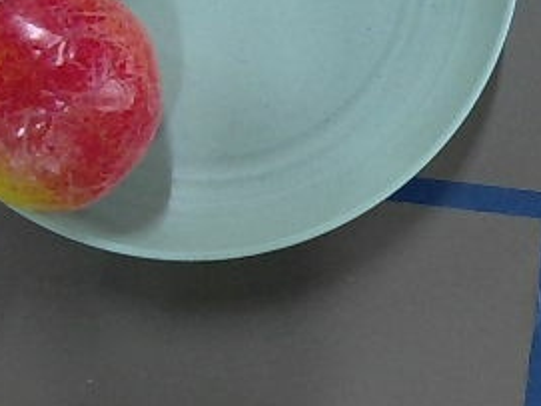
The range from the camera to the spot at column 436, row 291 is 0.345 m.
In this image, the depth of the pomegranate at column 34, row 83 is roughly 0.288 m.
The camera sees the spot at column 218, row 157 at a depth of 0.353 m.
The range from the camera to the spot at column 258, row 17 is 0.358 m.
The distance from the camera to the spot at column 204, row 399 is 0.351 m.
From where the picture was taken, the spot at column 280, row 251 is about 0.353 m away.
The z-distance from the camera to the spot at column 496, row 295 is 0.342 m.
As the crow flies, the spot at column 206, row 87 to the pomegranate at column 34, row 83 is 0.083 m.
